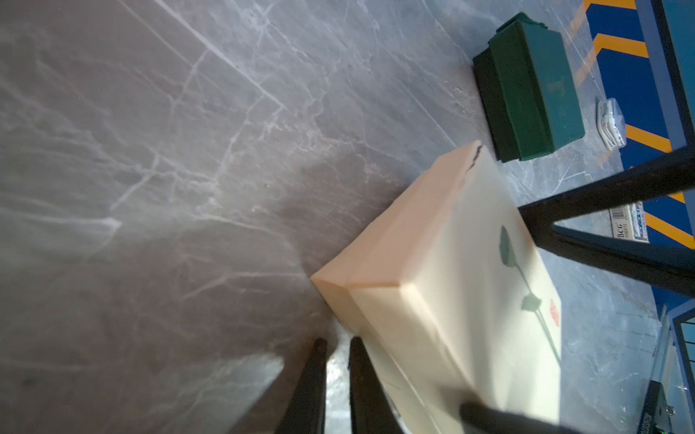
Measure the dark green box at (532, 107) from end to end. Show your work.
Physical size ~ 9.0 cm
Edges: (509, 21), (545, 155)
Size in pixels = sqrt((545 - 509)**2 + (155 - 21)**2) = 139 px
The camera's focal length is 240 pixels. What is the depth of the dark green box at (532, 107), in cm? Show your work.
Depth = focal length * physical size / size in pixels = 240 * 9.0 / 139 = 15.5 cm
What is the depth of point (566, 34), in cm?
34.4
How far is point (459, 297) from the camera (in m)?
0.07
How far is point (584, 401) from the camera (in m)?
0.23
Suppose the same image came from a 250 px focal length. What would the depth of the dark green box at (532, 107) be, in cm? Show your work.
Depth = focal length * physical size / size in pixels = 250 * 9.0 / 139 = 16.2 cm
